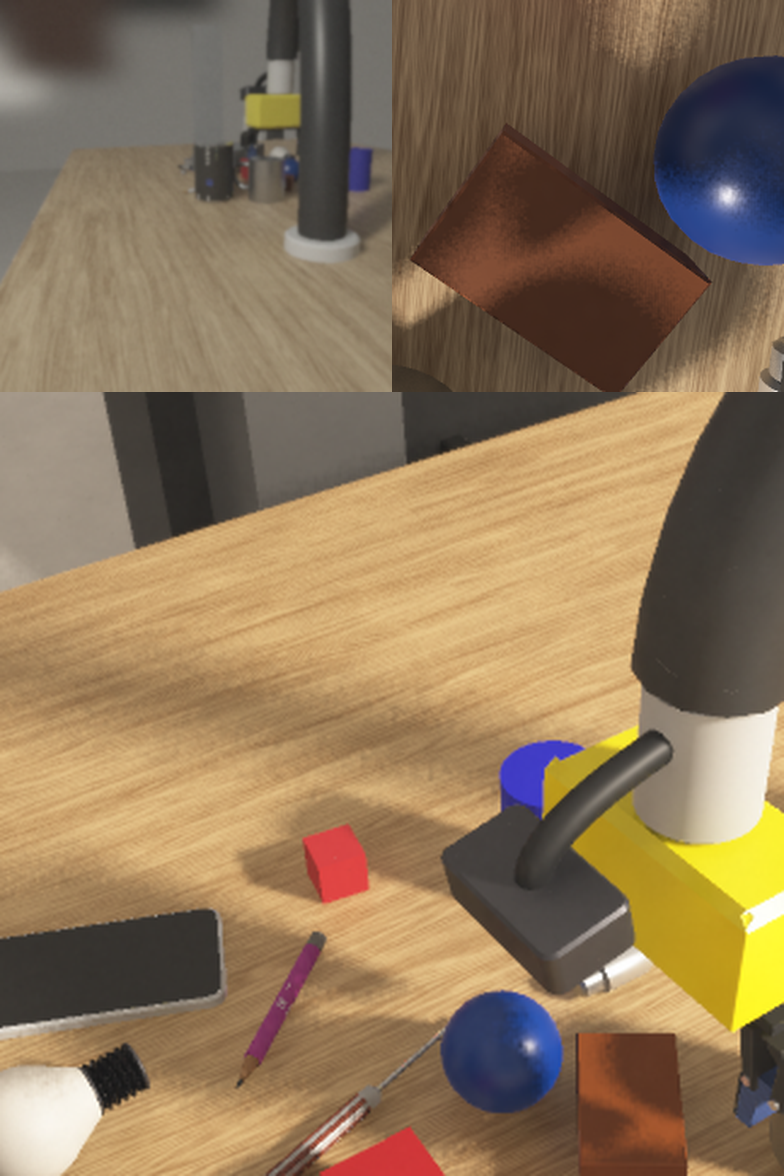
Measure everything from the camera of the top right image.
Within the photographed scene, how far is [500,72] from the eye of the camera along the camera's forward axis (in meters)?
0.18

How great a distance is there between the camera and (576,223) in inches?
6.32

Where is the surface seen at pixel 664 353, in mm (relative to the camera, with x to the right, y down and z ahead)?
(26, 55, 202)

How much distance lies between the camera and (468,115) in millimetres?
177

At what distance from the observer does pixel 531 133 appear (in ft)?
0.59

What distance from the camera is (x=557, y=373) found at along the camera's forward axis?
200 millimetres

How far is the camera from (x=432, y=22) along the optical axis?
6.69 inches

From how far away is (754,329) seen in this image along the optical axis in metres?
0.20

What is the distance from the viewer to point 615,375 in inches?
6.76

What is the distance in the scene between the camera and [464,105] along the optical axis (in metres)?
0.18
